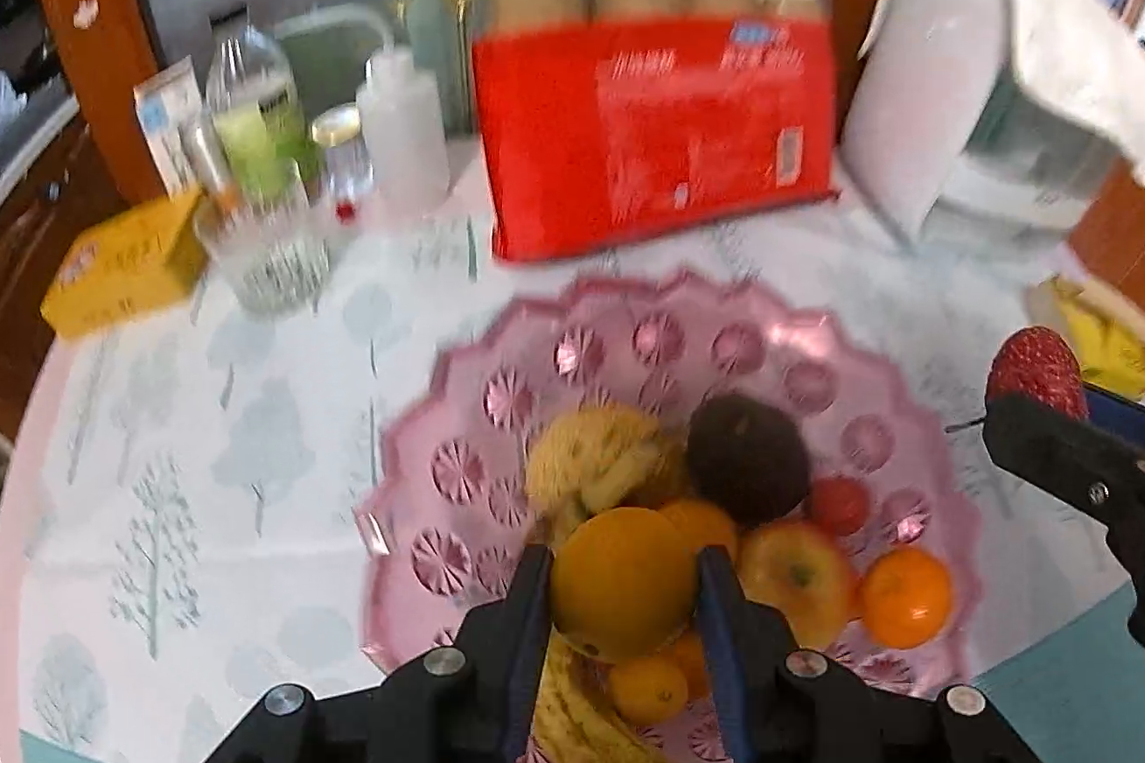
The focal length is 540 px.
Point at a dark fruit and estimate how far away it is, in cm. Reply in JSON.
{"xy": [750, 459], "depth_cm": 21.5}
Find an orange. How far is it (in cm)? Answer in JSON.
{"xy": [624, 577], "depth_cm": 10.5}
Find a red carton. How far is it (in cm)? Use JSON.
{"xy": [655, 122], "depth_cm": 29.6}
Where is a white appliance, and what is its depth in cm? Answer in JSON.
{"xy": [970, 122], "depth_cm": 27.6}
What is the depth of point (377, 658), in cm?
16.8
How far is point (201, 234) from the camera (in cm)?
25.2
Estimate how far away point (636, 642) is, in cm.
10.7
